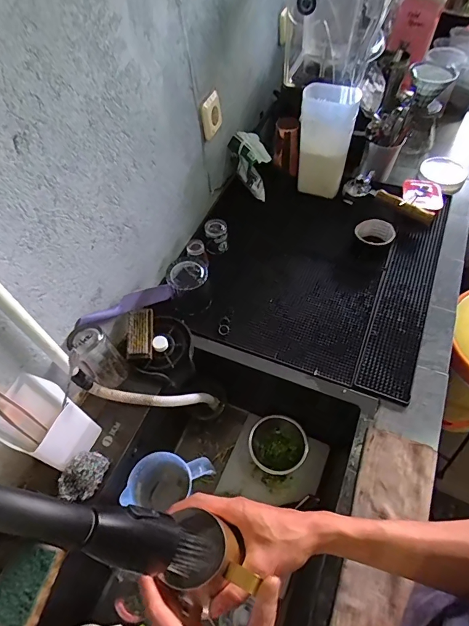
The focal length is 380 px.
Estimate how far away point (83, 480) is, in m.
0.580
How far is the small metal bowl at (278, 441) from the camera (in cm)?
80.7
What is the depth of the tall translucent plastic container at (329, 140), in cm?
92.1
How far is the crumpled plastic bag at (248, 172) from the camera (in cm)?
94.8
